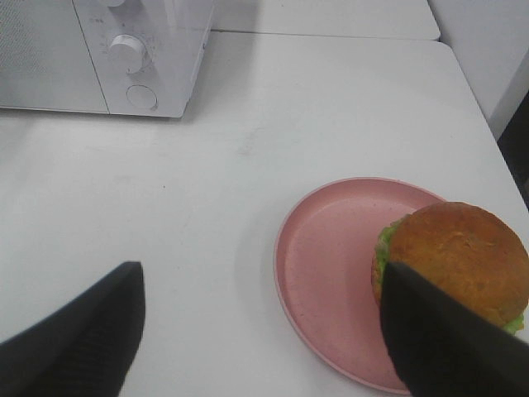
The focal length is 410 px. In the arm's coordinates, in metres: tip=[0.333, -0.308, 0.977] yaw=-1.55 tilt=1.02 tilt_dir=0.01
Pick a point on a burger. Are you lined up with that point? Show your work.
Burger: pixel (454, 263)
Spot straight below the gripper: below the image
Gap right in the image ~ 0.130 m
Gap up in the image ~ 0.074 m
Image right, in the arm's axes = (cos(yaw), sin(yaw)) = (cos(-1.55), sin(-1.55)) = (0.021, -1.000)
Image up, in the arm's axes = (-sin(yaw), cos(yaw)) = (1.000, 0.021)
Move = gap right * image right + gap up * image up = 0.130 * (0.021, -1.000) + 0.074 * (1.000, 0.021) = (0.077, -0.128) m
Goal = tip + move = (0.333, -0.308) + (0.077, -0.128) = (0.410, -0.436) m
Distance to move = sqrt(0.077**2 + (-0.128)**2) = 0.149 m
Lined up (within 0.02 m)? 0.149 >= 0.02, so no
